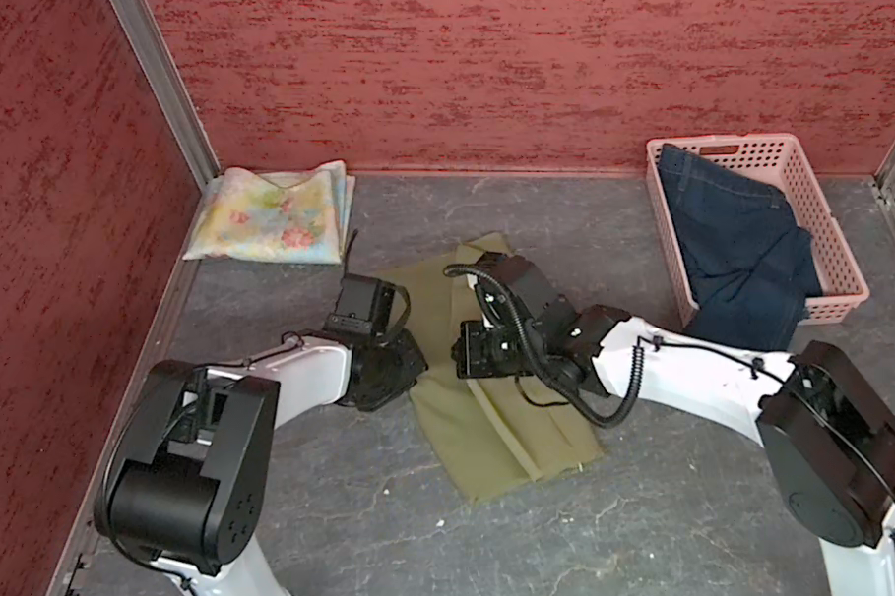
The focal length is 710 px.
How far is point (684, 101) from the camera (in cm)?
115.0
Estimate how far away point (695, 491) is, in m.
0.90
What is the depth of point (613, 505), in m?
0.88
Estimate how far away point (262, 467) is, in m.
0.52
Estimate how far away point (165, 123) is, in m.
1.14
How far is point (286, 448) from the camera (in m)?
0.93
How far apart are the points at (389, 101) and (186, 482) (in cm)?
77.9
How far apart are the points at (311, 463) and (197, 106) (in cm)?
62.9
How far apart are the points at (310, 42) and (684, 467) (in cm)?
80.2
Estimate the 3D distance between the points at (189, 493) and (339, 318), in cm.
32.6
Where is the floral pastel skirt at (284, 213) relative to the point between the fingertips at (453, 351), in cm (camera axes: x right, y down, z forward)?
-29.5, -18.5, 24.3
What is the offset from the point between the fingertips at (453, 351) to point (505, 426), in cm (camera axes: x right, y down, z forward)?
6.7, 8.3, -4.6
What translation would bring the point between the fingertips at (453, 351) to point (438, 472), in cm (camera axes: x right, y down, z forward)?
-1.8, 15.3, -0.3
